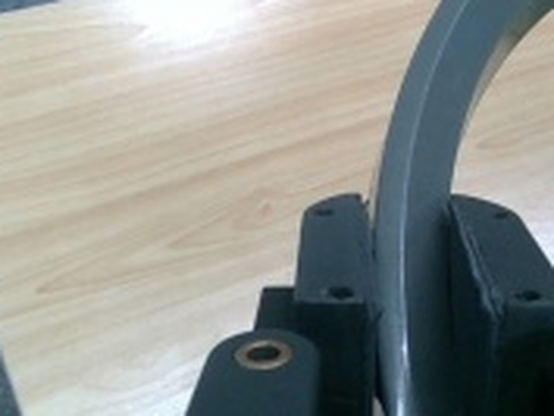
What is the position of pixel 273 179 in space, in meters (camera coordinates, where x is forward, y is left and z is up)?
(0.439, 0.000, 0.017)

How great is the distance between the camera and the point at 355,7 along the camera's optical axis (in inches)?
20.52

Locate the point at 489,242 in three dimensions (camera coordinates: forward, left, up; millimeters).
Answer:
(90, -29, -5)

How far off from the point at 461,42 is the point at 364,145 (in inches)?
13.50

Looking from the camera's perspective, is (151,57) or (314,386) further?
(151,57)

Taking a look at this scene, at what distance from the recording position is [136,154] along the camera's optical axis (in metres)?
0.440

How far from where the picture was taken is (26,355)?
37.1 centimetres

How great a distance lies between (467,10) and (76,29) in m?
0.412

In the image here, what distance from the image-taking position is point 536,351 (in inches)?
3.00

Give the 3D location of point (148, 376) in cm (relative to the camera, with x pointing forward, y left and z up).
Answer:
(36.9, 6.7, -9.1)

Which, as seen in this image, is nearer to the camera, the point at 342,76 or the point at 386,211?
the point at 386,211

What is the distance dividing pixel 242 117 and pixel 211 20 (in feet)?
0.281

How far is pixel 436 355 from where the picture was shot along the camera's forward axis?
90 millimetres

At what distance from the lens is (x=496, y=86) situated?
0.494 meters

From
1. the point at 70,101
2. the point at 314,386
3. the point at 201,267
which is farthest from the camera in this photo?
the point at 70,101

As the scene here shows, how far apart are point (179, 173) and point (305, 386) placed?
372mm

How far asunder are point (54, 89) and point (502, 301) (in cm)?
42.7

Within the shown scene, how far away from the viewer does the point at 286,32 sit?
0.503m

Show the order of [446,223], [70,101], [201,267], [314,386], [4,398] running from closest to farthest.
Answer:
[314,386], [446,223], [201,267], [70,101], [4,398]

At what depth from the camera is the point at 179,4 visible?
1.665ft

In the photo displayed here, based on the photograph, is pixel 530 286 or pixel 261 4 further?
pixel 261 4

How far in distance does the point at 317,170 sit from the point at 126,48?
0.154 meters

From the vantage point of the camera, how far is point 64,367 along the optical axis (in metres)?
0.369
